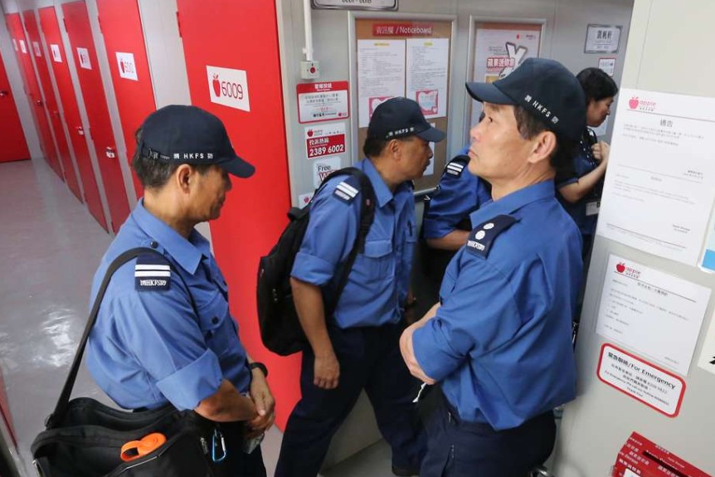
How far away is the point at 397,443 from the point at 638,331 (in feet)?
4.89

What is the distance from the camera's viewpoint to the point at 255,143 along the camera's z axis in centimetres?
219

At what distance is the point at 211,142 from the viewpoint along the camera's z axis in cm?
129

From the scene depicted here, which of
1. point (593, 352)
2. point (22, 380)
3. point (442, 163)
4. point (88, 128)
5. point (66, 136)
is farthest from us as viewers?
point (66, 136)

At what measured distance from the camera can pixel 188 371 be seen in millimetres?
1164

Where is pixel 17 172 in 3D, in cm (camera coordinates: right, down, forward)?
(-561, -110, 819)

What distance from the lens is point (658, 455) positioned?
1103 millimetres

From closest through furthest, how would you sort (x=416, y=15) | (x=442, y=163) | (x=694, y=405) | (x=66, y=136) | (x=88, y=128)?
(x=694, y=405)
(x=416, y=15)
(x=442, y=163)
(x=88, y=128)
(x=66, y=136)

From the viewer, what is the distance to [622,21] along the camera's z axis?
306cm

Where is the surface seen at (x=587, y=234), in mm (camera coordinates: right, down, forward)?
(1212, -22, 2520)

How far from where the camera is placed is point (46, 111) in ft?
23.5

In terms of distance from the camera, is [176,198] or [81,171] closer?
[176,198]

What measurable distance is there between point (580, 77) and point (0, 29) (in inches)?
376

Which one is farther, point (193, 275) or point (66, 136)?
point (66, 136)

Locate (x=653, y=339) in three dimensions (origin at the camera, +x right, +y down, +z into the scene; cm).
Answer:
(64, 22, 104)

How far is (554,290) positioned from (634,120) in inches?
16.1

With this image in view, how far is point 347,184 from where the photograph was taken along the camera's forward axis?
171cm

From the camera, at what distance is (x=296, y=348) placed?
192 cm

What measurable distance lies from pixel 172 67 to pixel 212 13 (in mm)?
788

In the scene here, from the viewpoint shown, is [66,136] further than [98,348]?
Yes

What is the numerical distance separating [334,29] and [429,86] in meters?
0.57

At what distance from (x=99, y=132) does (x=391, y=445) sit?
3.99 m

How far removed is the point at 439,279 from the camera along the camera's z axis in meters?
2.38
